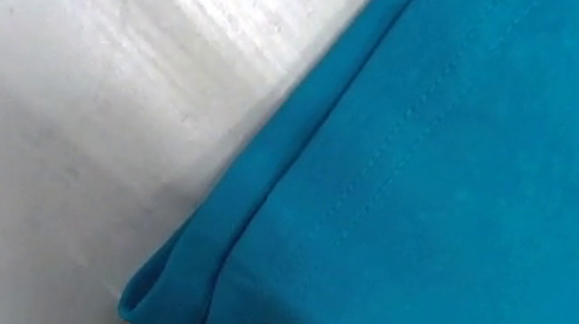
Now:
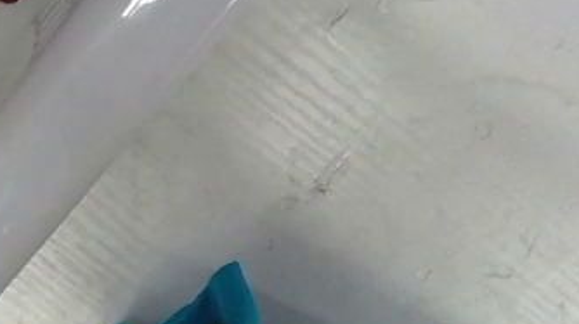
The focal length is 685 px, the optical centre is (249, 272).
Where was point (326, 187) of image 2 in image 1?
out of view
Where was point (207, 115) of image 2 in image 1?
out of view
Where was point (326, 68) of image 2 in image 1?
out of view
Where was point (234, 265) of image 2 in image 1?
moved
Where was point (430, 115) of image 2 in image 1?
out of view
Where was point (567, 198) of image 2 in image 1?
out of view
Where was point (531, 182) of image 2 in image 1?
out of view
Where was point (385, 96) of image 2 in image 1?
out of view
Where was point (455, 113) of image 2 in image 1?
out of view
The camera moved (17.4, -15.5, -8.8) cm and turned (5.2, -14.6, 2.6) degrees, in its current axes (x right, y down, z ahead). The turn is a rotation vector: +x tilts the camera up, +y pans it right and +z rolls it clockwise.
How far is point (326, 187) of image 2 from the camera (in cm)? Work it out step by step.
Match in image 1: out of view, so can't triangulate
Estimated depth ≈ 19.0 cm
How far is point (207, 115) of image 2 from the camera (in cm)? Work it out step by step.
Match in image 1: out of view, so can't triangulate
Estimated depth ≈ 18.2 cm
